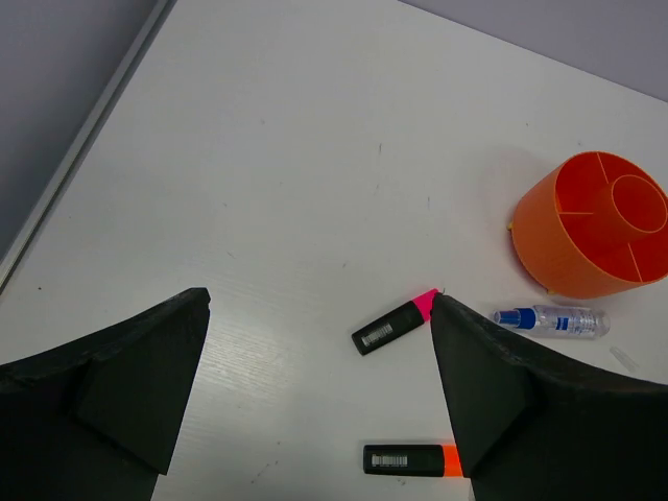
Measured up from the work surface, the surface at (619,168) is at 8.6 cm.
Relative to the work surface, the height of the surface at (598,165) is 8.8 cm.
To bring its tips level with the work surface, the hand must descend 25.7 cm.
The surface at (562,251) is 7.6 cm above the work surface.
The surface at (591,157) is 9.3 cm above the work surface.
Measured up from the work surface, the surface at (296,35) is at 0.0 cm.
